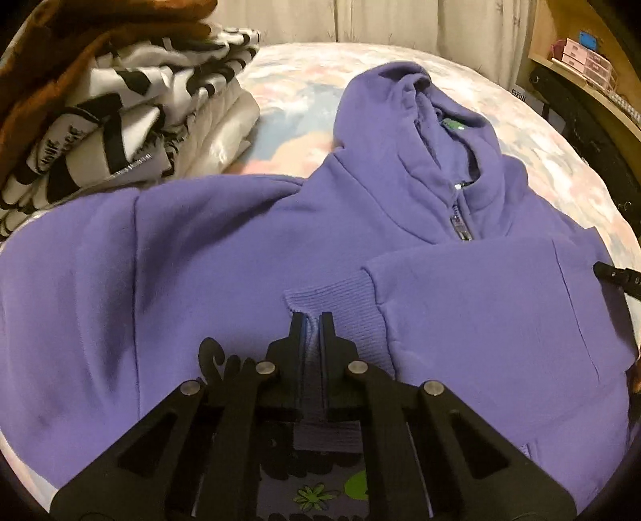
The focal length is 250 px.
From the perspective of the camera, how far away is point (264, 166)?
21.1cm

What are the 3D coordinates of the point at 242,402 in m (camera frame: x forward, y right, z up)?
(0.061, -0.022, -0.044)

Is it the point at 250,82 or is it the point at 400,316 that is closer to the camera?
the point at 400,316

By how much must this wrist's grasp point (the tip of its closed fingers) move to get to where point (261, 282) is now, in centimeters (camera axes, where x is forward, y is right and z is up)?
(2.0, -3.5, 1.7)

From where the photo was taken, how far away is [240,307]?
0.459 feet

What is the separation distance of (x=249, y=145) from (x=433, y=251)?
20.1 centimetres

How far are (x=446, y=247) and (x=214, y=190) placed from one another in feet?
0.557

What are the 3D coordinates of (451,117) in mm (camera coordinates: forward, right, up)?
(275, 189, 194)

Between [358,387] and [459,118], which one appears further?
[459,118]

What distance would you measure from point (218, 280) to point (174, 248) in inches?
1.38

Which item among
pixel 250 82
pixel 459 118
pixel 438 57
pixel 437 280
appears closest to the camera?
pixel 437 280

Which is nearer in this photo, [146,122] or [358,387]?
[358,387]

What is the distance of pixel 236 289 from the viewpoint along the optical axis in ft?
0.481

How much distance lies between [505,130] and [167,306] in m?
0.524

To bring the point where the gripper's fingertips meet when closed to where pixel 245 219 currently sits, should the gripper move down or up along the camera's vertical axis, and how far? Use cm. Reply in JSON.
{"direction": "up", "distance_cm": 5.9}

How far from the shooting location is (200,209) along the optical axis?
14.7cm

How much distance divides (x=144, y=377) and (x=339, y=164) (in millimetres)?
217

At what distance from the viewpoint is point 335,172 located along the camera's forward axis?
20.0cm

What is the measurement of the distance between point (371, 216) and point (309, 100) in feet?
0.752

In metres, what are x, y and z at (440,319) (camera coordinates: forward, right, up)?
(0.142, 0.079, -0.042)

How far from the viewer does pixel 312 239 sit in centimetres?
17.0

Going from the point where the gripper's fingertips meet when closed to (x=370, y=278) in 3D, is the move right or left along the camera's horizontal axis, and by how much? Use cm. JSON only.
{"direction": "right", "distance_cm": 3.3}

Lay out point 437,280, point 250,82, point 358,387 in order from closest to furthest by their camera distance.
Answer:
point 358,387, point 437,280, point 250,82

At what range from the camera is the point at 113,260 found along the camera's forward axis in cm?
10.7

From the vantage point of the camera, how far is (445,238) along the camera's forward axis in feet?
0.584

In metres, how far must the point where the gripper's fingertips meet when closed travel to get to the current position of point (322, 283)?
0.027

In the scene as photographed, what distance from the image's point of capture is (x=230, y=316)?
0.448 feet
